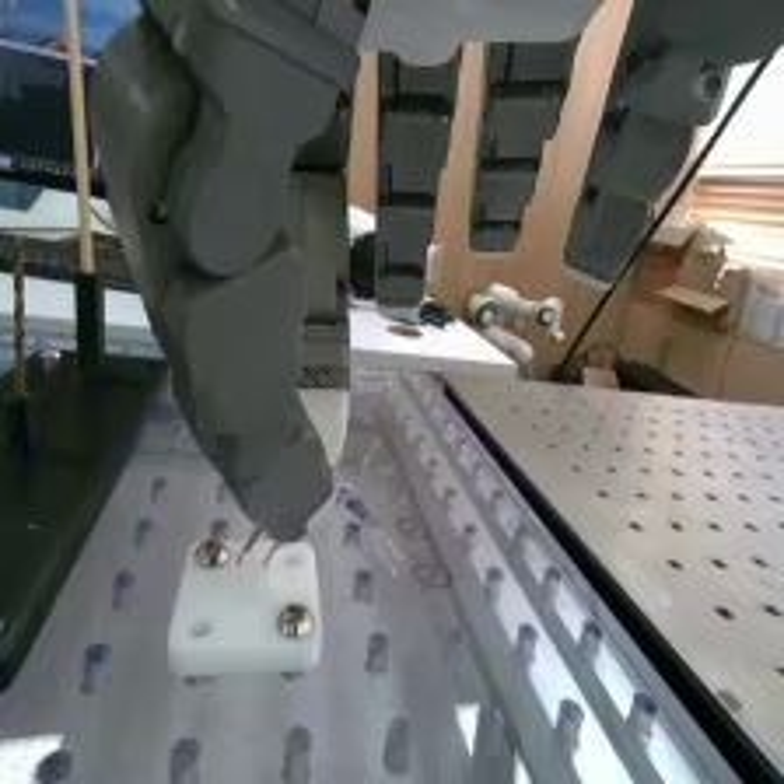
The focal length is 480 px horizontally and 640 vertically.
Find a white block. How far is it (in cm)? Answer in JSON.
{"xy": [229, 656], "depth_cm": 12.4}
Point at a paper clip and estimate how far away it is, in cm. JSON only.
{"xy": [250, 547], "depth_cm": 15.3}
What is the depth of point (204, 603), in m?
0.133
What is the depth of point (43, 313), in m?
0.566
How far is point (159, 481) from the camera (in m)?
0.192
